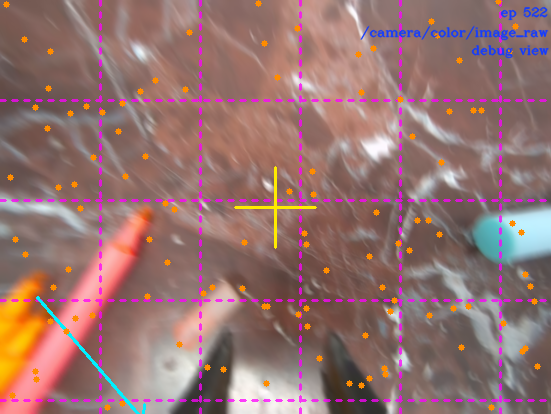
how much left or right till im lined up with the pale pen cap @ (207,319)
3.7 cm left
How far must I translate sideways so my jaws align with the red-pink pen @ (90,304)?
9.8 cm left
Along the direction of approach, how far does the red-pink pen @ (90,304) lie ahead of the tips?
3.0 cm
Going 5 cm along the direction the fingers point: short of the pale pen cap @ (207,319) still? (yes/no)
no
